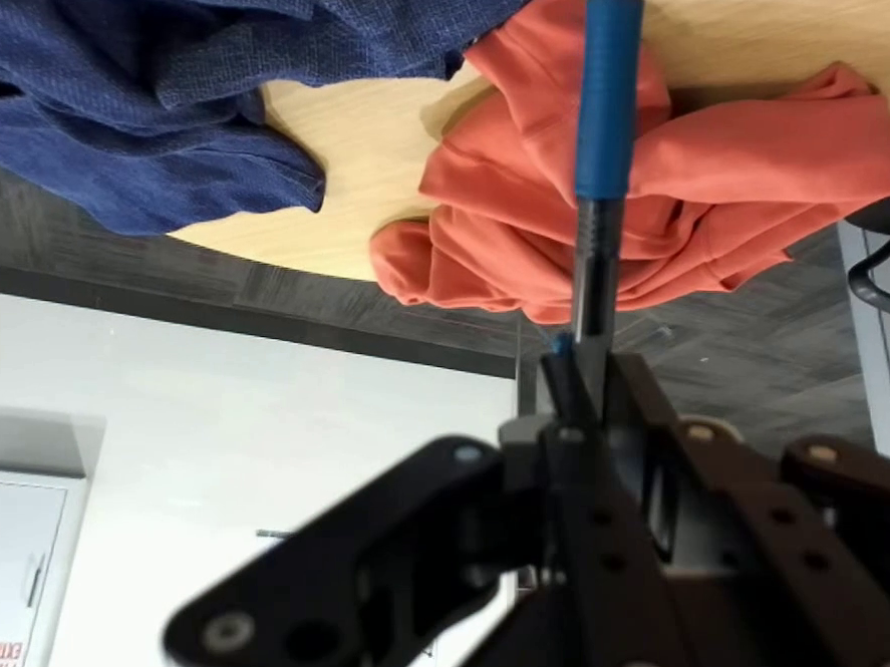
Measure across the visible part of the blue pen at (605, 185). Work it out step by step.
Real size ≈ 1.1 cm
Edge pixels: (575, 183), (627, 187)
Size in pixels = √((627 - 575)² + (187 - 183)²) = 52 px
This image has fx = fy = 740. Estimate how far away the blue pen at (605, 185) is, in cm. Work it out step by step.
Distance from the camera = focal length · real size / size in pixels = 740 · 1.1 / 52 = 15.7 cm
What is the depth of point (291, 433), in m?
2.976
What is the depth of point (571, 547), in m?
0.092
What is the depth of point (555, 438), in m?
0.127
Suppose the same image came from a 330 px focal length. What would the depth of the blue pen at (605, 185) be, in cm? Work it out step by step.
Distance from the camera = focal length · real size / size in pixels = 330 · 1.1 / 52 = 7.0 cm
